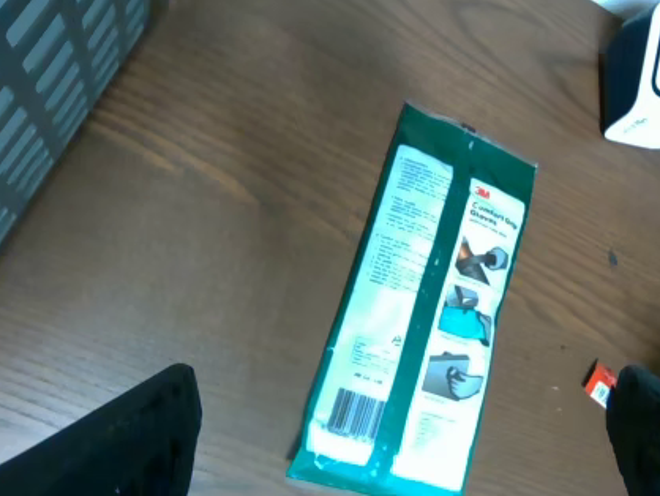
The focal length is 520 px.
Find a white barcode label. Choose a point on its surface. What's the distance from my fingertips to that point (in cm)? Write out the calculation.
Where the fingertips would meet: pixel (395, 394), depth ~ 9.5 cm
White barcode label: pixel (356, 416), depth ~ 36.6 cm
Forward = object depth - fingertip depth = 36.6 - 9.5 = 27.1 cm
Right of the fingertips ~ -3.1 cm
Down from the fingertips ~ 11.2 cm
Total distance = sqrt(forward**2 + right**2 + down**2) = sqrt(27.1**2 + (-3.1)**2 + 11.2**2) = 29.5 cm
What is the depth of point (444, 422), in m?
0.39
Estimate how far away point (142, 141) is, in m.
0.36
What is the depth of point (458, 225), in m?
0.43
